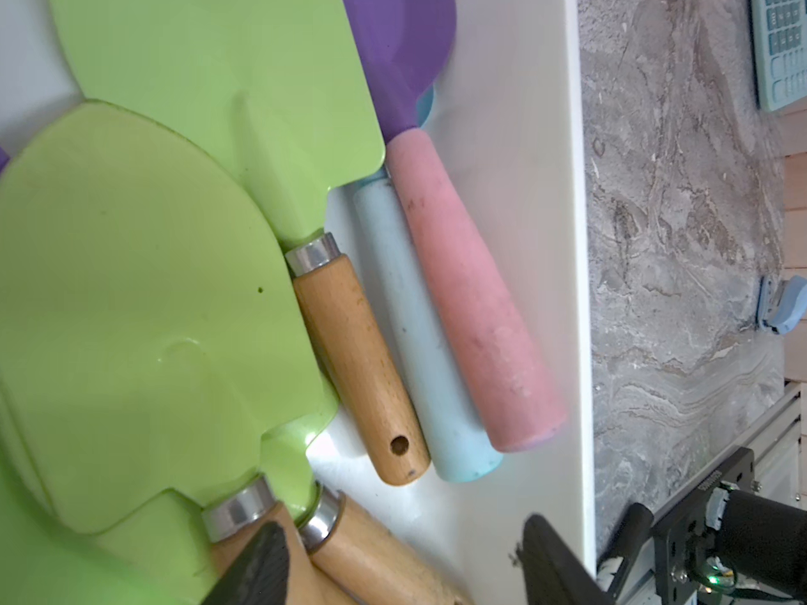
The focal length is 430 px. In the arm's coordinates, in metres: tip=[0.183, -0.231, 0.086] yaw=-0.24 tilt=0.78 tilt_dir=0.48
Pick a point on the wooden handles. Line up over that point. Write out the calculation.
Wooden handles: pixel (386, 566)
Going straight down, the gripper lands at: (299, 459)
Offset right in the image ≈ 0.028 m
Offset up in the image ≈ -0.037 m
Image right, in the arm's axes = (cos(yaw), sin(yaw)) = (cos(-0.24), sin(-0.24)) = (0.971, -0.238)
Image up, in the arm's axes = (-sin(yaw), cos(yaw)) = (0.238, 0.971)
Move = offset right × image right + offset up × image up = 0.028 × (0.971, -0.238) + (-0.037) × (0.238, 0.971) = (0.018, -0.043) m
Goal = tip + move = (0.183, -0.231) + (0.018, -0.043) = (0.201, -0.274) m
Distance to move = √(0.018² + (-0.043)²) = 0.047 m
Already lined up (within 0.02 m)? 0.047 ≥ 0.02, so no
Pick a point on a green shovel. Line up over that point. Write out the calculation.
Green shovel: pixel (133, 314)
Going straight down, the gripper lands at: (299, 459)
Offset right in the image ≈ -0.047 m
Offset up in the image ≈ 0.046 m
Image right, in the arm's axes = (cos(yaw), sin(yaw)) = (cos(-0.24), sin(-0.24)) = (0.971, -0.238)
Image up, in the arm's axes = (-sin(yaw), cos(yaw)) = (0.238, 0.971)
Move = offset right × image right + offset up × image up = -0.047 × (0.971, -0.238) + 0.046 × (0.238, 0.971) = (-0.035, 0.056) m
Goal = tip + move = (0.183, -0.231) + (-0.035, 0.056) = (0.148, -0.175) m
Distance to move = √((-0.035)² + 0.056²) = 0.066 m
Already lined up (within 0.02 m)? 0.066 ≥ 0.02, so no
